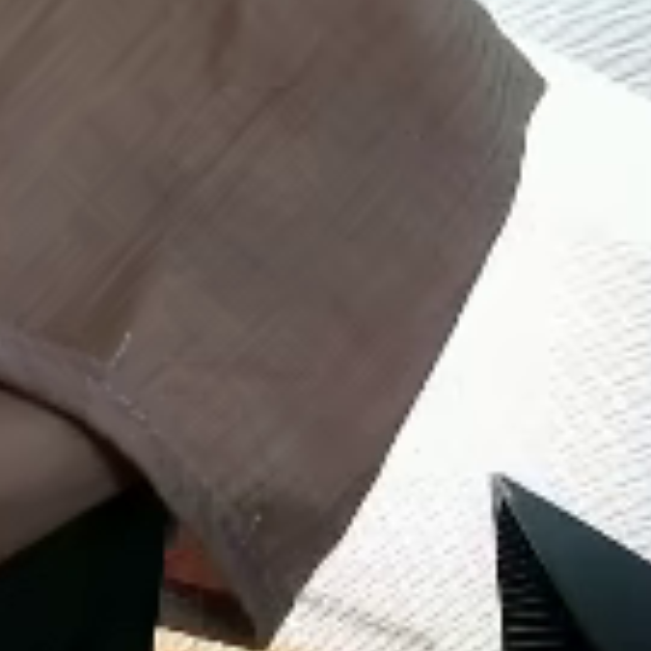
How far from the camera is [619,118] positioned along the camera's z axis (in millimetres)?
194

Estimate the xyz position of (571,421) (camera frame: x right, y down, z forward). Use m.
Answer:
(0.042, 0.016, 0.188)

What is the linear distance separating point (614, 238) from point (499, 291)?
0.074 ft

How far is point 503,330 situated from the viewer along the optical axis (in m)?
0.188

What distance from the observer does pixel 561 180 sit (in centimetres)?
19.1

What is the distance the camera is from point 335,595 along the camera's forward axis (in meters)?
0.181

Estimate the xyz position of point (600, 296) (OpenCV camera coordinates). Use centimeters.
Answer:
(4.7, -0.5, 19.0)

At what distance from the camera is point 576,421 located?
0.188m

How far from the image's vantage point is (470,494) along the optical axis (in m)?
0.185

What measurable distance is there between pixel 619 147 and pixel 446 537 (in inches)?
2.90

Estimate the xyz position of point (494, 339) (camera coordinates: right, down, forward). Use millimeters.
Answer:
(29, 2, 187)

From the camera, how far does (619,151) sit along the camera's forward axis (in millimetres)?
193

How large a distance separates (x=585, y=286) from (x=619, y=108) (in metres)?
0.032

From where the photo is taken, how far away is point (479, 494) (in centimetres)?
18.5

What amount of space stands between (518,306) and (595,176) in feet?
0.087

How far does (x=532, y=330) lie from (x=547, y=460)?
2.2cm

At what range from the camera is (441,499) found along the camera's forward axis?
0.605ft
